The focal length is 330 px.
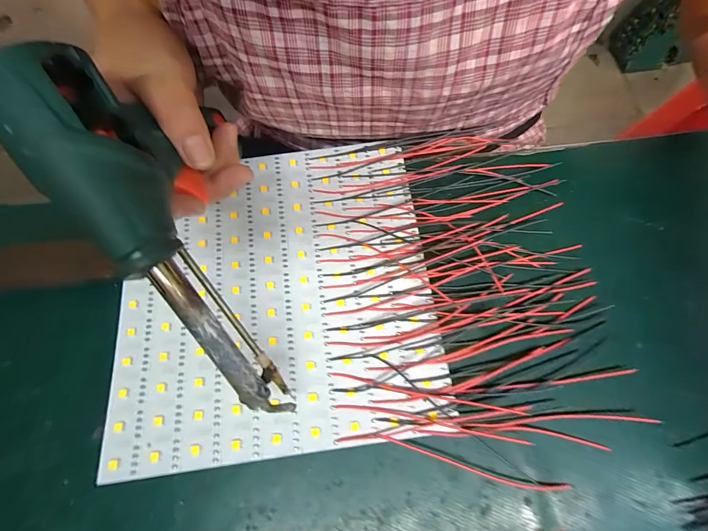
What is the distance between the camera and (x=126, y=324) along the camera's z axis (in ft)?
0.726

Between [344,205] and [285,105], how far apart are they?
0.079 m

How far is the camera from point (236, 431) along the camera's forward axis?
196mm

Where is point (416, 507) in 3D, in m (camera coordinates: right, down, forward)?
(0.036, 0.139, 0.186)

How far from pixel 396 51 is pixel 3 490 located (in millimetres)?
325

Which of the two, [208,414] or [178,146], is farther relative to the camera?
[208,414]

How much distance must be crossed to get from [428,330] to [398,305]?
0.085 feet

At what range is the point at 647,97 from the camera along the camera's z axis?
4.325 ft

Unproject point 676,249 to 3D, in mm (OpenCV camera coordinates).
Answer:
(249, -12, 251)

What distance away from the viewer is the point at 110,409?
20.2cm

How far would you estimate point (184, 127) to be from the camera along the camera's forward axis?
16.4 centimetres

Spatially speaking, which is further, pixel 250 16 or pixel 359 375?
pixel 359 375

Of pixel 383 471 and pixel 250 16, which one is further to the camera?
pixel 383 471

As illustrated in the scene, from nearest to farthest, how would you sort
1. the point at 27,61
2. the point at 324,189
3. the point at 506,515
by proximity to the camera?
the point at 27,61, the point at 506,515, the point at 324,189

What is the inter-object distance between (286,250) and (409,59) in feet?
0.463

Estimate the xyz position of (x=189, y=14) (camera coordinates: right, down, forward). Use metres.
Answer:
(-0.091, -0.138, 0.179)

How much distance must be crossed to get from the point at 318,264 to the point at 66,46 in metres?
0.161

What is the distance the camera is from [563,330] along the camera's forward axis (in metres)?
0.214

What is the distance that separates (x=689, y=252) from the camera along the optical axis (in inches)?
9.69

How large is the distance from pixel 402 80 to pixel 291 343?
170 millimetres

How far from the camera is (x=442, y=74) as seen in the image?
17.0 centimetres

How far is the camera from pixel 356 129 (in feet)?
0.739

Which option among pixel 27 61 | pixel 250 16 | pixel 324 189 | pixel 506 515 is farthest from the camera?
pixel 324 189
